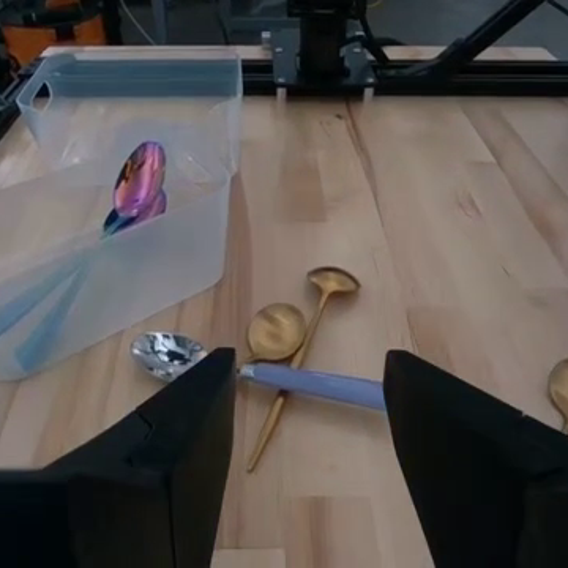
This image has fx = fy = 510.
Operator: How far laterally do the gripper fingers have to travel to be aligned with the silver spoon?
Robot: 7.7 cm to the left
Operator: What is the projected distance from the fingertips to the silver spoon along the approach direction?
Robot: 18.7 cm
